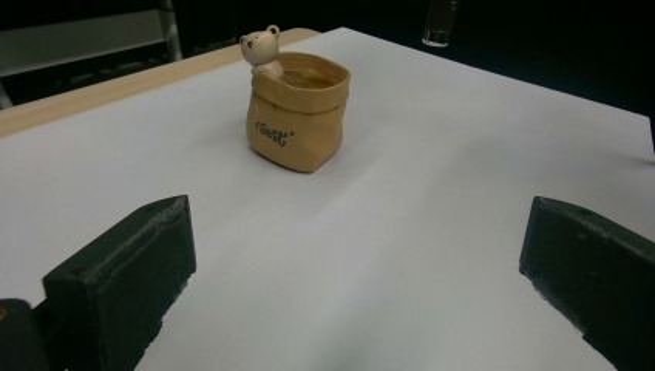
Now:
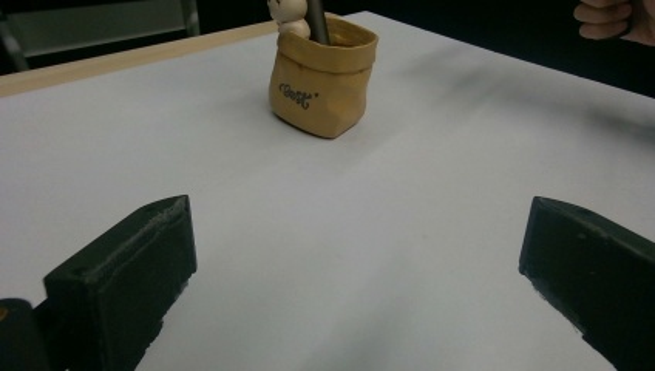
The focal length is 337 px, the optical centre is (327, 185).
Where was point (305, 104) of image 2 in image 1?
[281, 142]
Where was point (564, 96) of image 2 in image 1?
[538, 112]
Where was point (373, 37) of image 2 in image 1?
[345, 74]
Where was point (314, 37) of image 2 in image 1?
[286, 78]
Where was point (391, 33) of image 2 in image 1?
[368, 49]
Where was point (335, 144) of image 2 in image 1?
[314, 178]
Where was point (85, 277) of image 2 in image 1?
on the gripper
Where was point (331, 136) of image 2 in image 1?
[309, 170]
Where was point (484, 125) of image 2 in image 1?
[460, 148]
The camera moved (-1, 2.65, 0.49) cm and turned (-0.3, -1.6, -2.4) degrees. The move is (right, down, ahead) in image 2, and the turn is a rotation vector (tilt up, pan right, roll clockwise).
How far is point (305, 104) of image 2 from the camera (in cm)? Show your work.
Same point in image 1: (281, 142)
Lens distortion: small
Corrected for the turn = (281, 142) rotated by (0.3, 1.6, 2.4) degrees = (292, 139)
Disparity in y = 139 − 104 = 35 px
Pixels from centre = 139 − 185 = -46 px
Depth = (focal length × move down − pixels from centre × move ahead) ÷ disparity = (337 × 2.65 − (-46) × 0.49) ÷ 35 = (893.05 − (-22.54)) ÷ 35 = 915.59 ÷ 35 = 26.2 cm
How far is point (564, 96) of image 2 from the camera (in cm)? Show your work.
Same point in image 1: (538, 112)
Lens distortion: small
Corrected for the turn = (538, 112) rotated by (0.3, 1.6, 2.4) degrees = (555, 118)
Disparity in y = 118 − 96 = 22 px
Pixels from centre = 118 − 185 = -67 px
Depth = (focal length × move down − pixels from centre × move ahead) ÷ disparity = (337 × 2.65 − (-67) × 0.49) ÷ 22 = (893.05 − (-32.83)) ÷ 22 = 925.88 ÷ 22 = 42.1 cm
